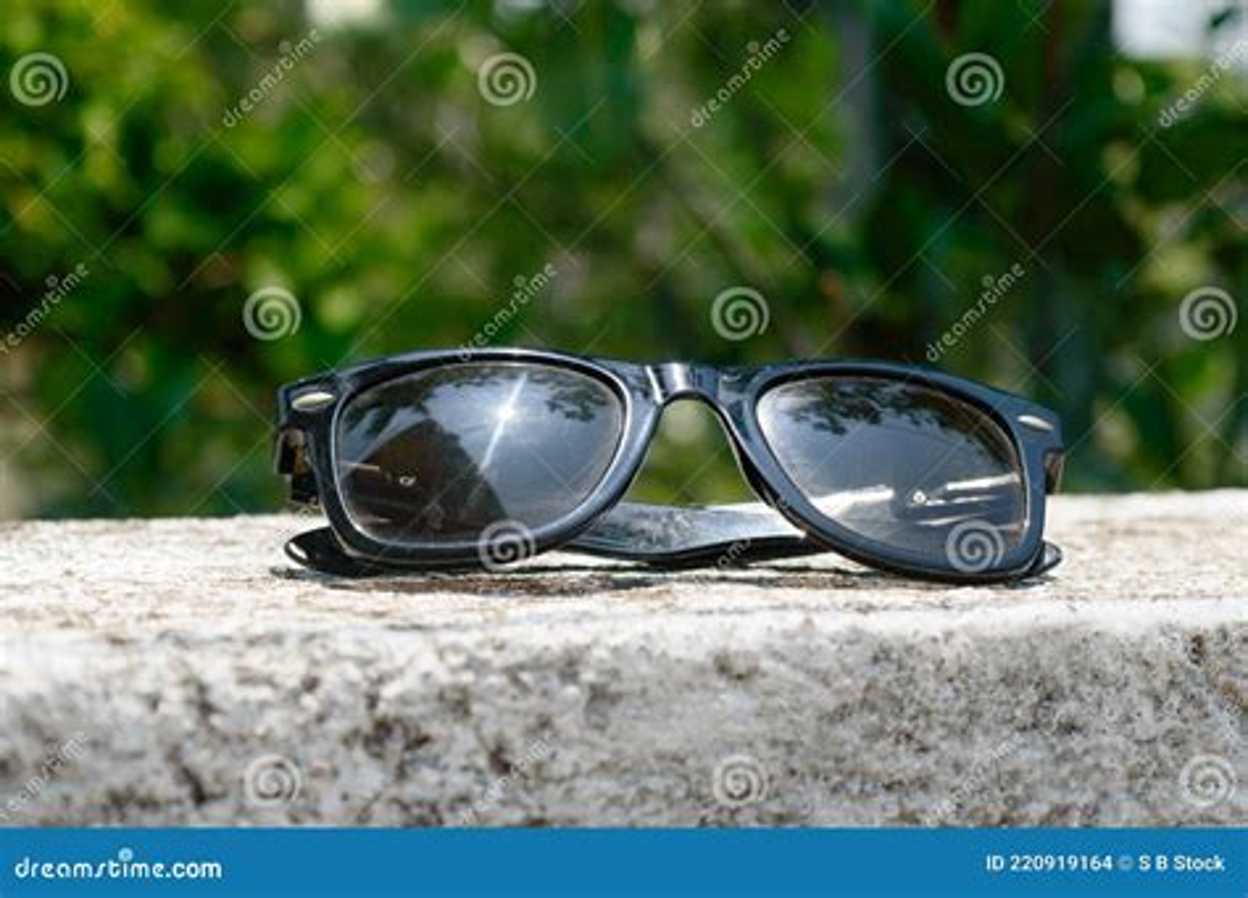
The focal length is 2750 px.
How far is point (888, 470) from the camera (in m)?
0.518
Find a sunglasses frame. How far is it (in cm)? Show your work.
Position in the image: (635, 438)
Edge pixels: (283, 433), (1057, 464)
Size in the image = √((1057 - 283)² + (464 - 433)²) = 775 px
Real size ≈ 14.5 cm
Distance = focal length · real size / size in the image = 2750 · 14.5 / 775 = 51.5 cm
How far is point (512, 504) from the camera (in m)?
0.500
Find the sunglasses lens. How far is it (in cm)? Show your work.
Position in the image: (475, 451)
Edge pixels: (338, 475), (622, 422)
Size in the image = √((622 - 338)² + (475 - 422)²) = 289 px
Real size ≈ 5.3 cm
Distance = focal length · real size / size in the image = 2750 · 5.3 / 289 = 50.4 cm
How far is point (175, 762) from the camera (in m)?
0.414
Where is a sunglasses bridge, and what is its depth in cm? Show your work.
Position in the image: (683, 380)
Edge pixels: (651, 380), (730, 375)
Size in the image = √((730 - 651)² + (380 - 375)²) = 79 px
Real size ≈ 1.5 cm
Distance = focal length · real size / size in the image = 2750 · 1.5 / 79 = 52.2 cm
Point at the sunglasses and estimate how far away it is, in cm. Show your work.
Position in the image: (593, 443)
Edge pixels: (277, 454), (1057, 475)
Size in the image = √((1057 - 277)² + (475 - 454)²) = 780 px
Real size ≈ 14.6 cm
Distance = focal length · real size / size in the image = 2750 · 14.6 / 780 = 51.5 cm
